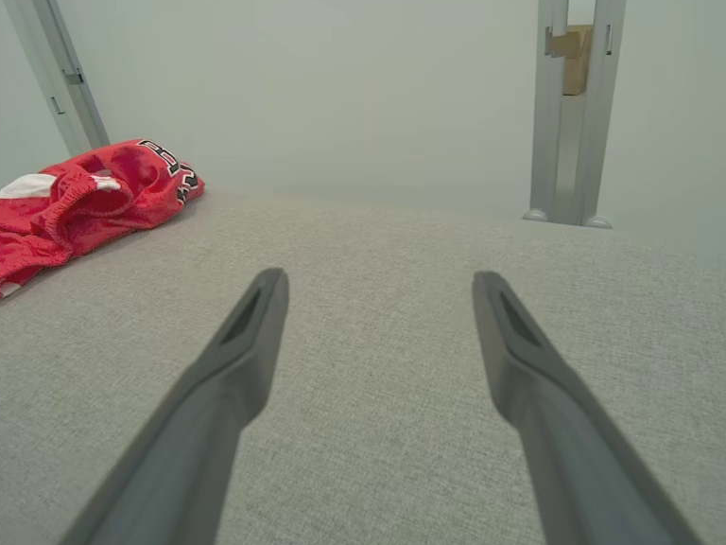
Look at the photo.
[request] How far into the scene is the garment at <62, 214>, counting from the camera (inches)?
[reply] That's 17.3 in.
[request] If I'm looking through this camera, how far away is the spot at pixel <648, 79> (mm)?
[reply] Roughly 564 mm.
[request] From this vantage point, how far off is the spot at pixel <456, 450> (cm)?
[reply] It's 23.1 cm away.
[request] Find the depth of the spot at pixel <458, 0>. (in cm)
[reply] I'd say 61.0 cm.
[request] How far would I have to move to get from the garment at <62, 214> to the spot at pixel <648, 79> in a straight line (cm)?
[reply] My estimate is 68.5 cm.
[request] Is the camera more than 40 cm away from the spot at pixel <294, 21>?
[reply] Yes.
